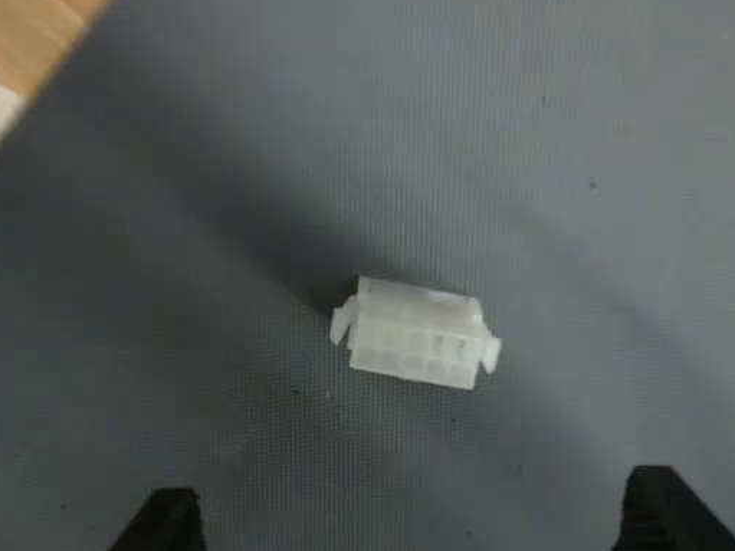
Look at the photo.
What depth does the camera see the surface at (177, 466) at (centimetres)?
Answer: 19.1
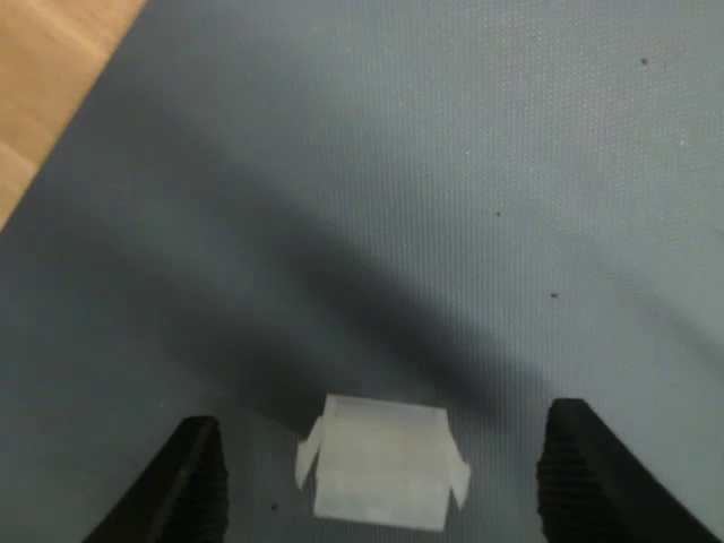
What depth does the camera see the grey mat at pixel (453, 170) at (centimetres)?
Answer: 13.0
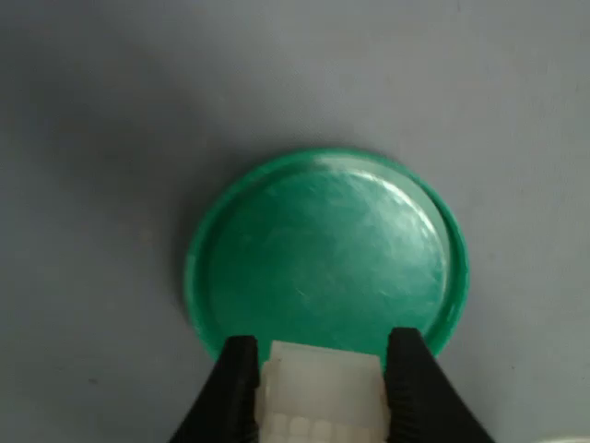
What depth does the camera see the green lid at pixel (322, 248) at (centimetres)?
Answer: 17.5
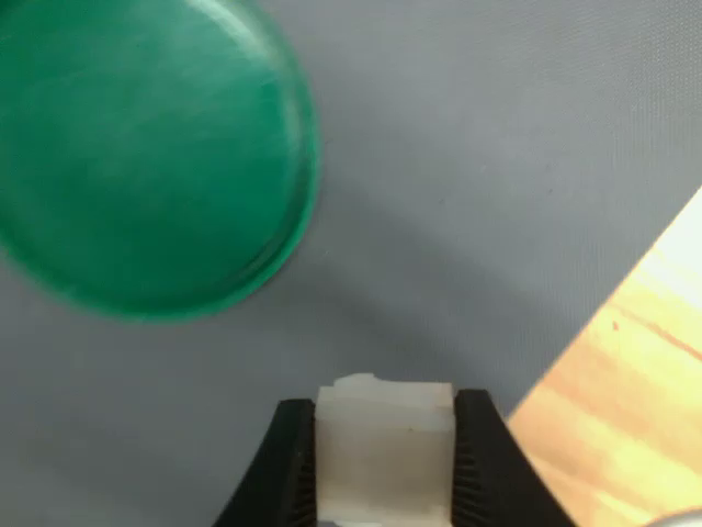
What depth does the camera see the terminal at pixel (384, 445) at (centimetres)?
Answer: 11.4
